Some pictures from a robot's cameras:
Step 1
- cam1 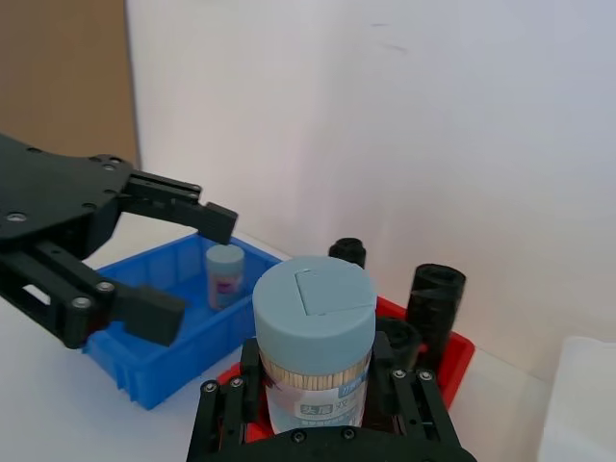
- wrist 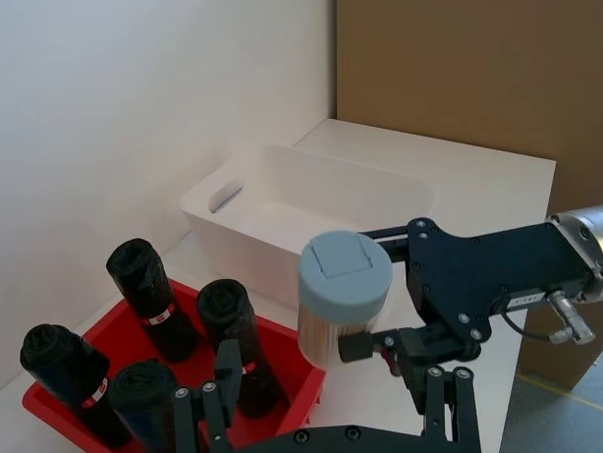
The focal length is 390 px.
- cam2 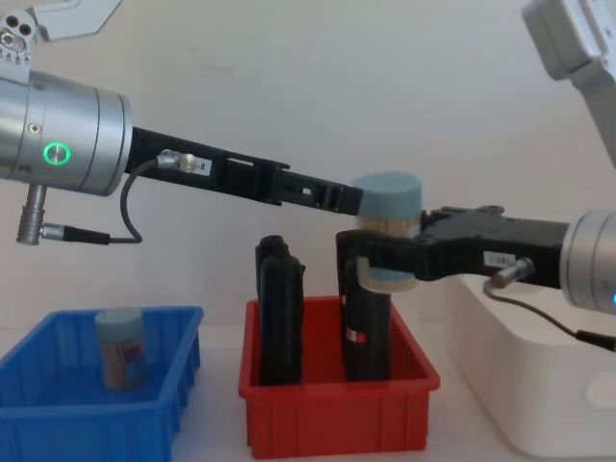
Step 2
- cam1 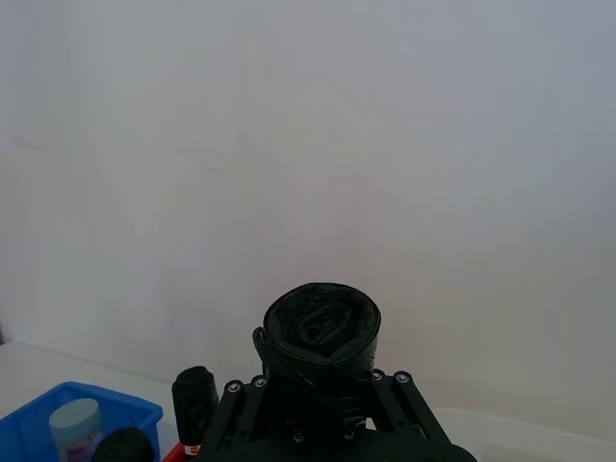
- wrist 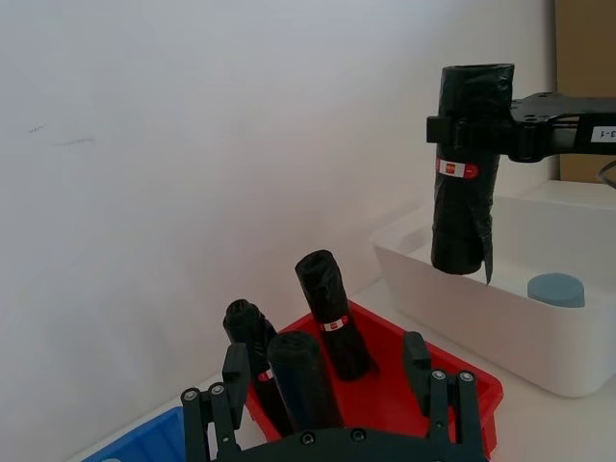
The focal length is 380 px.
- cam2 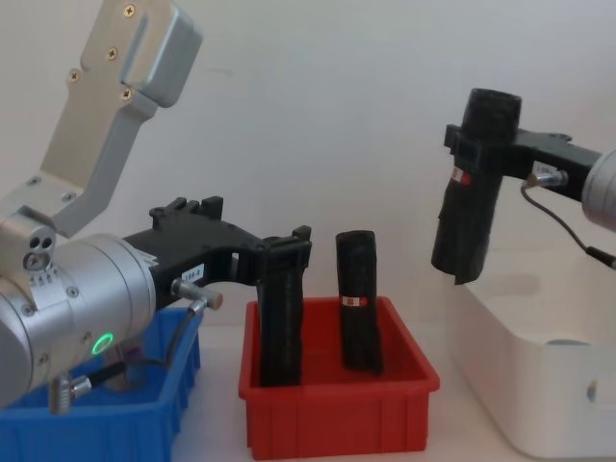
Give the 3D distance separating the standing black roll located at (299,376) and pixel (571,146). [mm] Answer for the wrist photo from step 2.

I get 235 mm.

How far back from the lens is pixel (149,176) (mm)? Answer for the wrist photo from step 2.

457 mm or so.

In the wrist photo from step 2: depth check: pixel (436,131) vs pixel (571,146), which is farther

Pixel (436,131) is further away.

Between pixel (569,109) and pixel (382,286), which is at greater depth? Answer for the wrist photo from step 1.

Pixel (569,109) is more distant.

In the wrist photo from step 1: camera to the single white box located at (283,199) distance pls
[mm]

The single white box located at (283,199) sits about 655 mm away.

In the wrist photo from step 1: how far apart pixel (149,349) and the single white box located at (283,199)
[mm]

I get 309 mm.

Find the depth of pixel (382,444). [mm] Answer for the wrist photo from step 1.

131 mm.

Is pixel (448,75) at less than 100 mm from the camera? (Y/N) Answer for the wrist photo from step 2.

N

